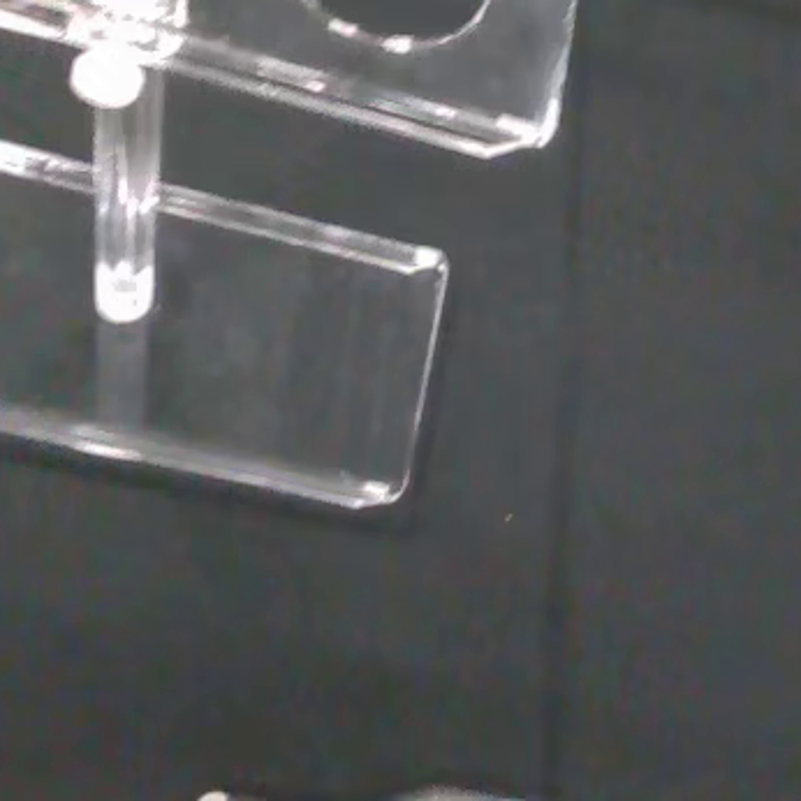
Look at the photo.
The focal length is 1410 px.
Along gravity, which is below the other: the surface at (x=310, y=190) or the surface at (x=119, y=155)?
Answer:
The surface at (x=310, y=190)
